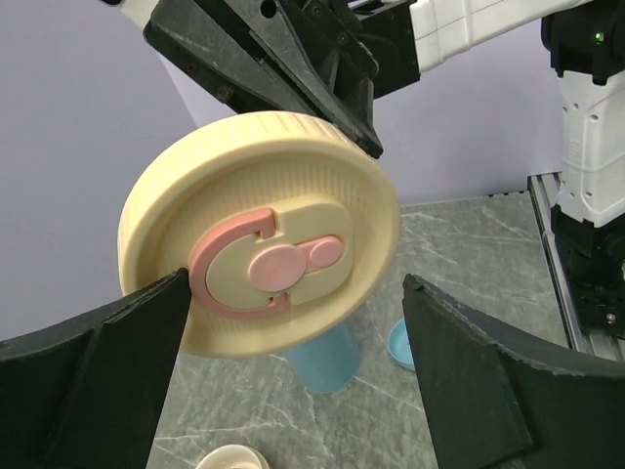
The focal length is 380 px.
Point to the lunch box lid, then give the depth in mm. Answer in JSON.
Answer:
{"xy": [264, 274], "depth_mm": 150}

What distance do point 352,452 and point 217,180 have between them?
1.610 feet

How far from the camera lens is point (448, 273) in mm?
679

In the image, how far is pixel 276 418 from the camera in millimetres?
573

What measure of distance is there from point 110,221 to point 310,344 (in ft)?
1.48

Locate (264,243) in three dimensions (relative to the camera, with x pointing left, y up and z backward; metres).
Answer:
(0.018, -0.003, -0.143)

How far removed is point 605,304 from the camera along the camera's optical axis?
1.708 ft

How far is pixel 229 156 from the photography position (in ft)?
0.38

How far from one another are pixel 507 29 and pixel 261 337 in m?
0.31

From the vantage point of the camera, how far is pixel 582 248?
0.50 meters

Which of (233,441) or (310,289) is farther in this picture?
(233,441)

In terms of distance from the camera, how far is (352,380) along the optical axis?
0.58m

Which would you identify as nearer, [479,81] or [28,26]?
[28,26]

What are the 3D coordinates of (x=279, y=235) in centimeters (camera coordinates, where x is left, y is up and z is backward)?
(1.2, 0.0, -14.3)

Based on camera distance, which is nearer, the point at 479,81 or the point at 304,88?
the point at 304,88

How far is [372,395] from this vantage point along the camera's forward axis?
1.811ft

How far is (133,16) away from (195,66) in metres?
0.04

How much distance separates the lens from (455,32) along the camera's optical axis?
0.947 feet
